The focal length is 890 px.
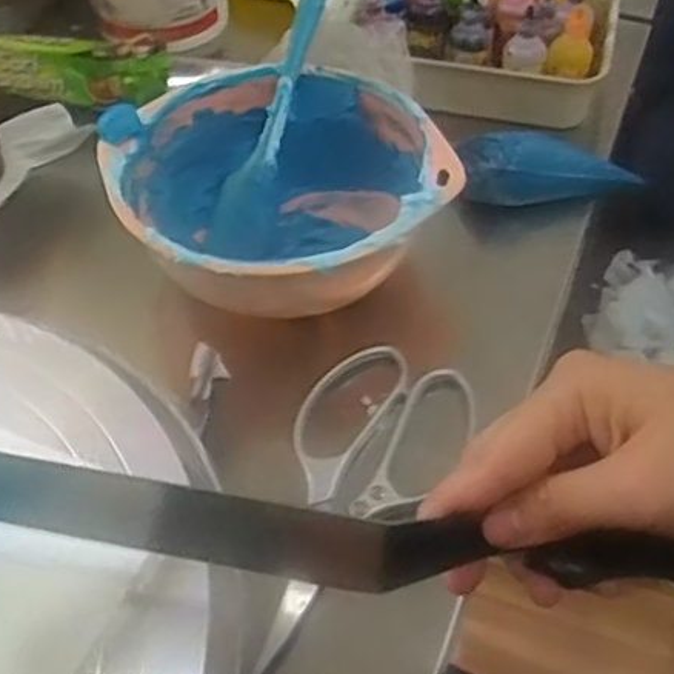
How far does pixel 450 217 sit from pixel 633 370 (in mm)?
364

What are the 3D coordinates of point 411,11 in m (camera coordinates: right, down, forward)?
(0.056, -0.244, 0.658)

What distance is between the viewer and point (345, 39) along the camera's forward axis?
0.604 m

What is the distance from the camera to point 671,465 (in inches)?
8.89

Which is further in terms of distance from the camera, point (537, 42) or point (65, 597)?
point (537, 42)

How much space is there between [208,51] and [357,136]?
0.226 metres

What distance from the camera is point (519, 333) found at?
60.6cm

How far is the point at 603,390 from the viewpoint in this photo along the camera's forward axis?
244 millimetres

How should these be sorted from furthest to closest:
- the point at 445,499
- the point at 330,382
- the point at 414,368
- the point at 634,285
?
1. the point at 634,285
2. the point at 414,368
3. the point at 330,382
4. the point at 445,499

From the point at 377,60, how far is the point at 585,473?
43.1 cm

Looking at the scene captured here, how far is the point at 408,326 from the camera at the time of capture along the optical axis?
1.933ft

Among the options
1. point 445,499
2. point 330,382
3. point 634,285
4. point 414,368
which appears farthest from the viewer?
point 634,285

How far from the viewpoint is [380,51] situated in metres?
0.609

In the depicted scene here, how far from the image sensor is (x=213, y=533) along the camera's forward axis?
26.1 centimetres

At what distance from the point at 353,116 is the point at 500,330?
6.94 inches

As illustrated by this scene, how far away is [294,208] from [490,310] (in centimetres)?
15.0

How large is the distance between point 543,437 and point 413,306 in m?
0.345

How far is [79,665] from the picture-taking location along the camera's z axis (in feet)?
0.877

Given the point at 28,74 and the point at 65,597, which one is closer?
the point at 65,597

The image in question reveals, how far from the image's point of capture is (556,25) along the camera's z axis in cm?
62.4

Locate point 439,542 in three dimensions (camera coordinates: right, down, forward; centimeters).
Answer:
(3.0, 6.0, 26.1)

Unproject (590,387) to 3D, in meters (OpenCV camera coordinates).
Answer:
(0.071, 0.014, 0.246)

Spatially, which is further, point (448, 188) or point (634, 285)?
point (634, 285)
